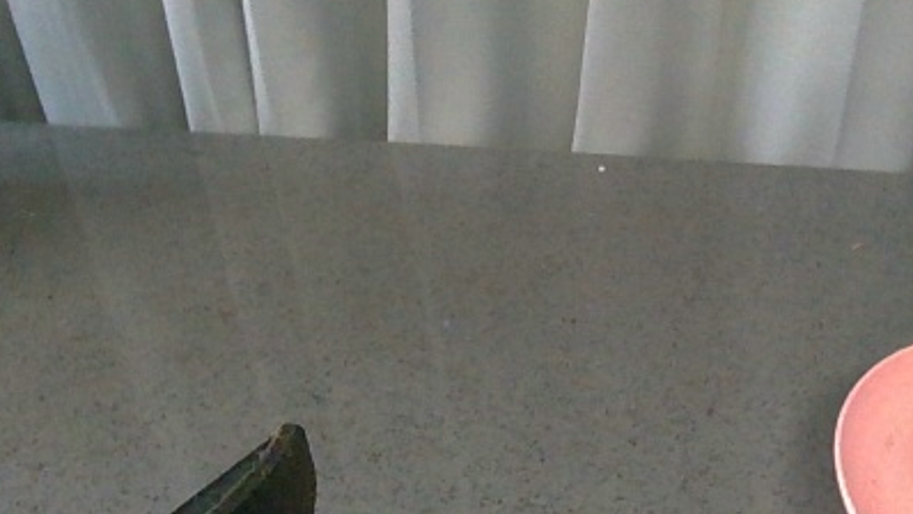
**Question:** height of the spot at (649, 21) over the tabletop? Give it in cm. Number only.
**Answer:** 11.3

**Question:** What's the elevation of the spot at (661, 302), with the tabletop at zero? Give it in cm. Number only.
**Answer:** 0.0

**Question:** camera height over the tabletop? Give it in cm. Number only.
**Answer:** 30.7

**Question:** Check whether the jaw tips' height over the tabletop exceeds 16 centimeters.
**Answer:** yes

